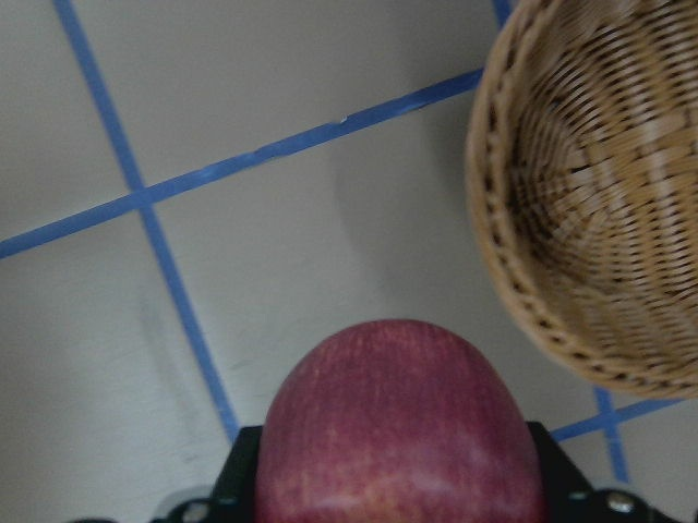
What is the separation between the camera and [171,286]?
31.0cm

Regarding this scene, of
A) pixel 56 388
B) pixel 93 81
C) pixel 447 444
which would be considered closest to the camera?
pixel 447 444

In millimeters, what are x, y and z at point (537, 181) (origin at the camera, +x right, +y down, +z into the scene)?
(107, -46, 292)

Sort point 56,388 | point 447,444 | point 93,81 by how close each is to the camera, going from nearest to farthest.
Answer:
point 447,444 < point 93,81 < point 56,388

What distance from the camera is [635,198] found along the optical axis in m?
0.294

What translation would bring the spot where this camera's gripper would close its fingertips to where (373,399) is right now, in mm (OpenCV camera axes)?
(-6, -24, -38)

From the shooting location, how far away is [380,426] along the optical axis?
4.53 inches

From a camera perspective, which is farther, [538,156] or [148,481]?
[148,481]

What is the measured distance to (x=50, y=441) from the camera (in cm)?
32.6

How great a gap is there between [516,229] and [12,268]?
0.988 ft

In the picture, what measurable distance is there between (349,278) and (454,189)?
8.3 centimetres

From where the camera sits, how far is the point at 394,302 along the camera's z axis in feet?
1.040

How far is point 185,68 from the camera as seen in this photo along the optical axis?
0.287m

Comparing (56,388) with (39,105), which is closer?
(39,105)

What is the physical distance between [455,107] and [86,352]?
0.270m

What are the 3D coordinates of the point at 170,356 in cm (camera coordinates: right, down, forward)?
(-11.3, 6.0, 31.8)

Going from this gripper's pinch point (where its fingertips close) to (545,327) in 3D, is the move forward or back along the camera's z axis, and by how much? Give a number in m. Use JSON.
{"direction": "forward", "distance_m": 0.081}

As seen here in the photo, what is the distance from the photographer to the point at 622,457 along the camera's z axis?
34.4 centimetres

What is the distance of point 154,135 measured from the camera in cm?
29.3

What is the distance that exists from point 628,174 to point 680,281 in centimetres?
7.1

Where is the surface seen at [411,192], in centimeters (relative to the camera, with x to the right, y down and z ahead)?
(3.6, -4.2, 30.4)

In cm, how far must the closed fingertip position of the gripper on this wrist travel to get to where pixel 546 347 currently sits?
11.9

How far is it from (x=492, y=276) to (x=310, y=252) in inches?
4.57

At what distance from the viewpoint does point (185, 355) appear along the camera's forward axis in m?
0.318

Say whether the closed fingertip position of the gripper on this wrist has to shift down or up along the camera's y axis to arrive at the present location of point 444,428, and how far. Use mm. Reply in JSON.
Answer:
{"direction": "up", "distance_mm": 20}

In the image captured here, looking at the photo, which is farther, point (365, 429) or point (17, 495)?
point (17, 495)

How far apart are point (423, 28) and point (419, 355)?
221 millimetres
